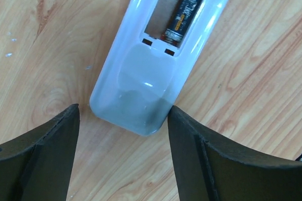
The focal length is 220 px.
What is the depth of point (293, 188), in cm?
4.5
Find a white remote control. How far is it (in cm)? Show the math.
Pixel: (144, 96)
Endpoints: (125, 12), (200, 52)
Span in the image = √((200 - 125)² + (52 - 12)²) = 85 px
Physical span ≈ 4.8 cm
Depth = focal length × physical span / span in the image = 220 × 4.8 / 85 = 12.4 cm
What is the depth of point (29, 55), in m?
0.15
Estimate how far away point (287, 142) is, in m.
0.15
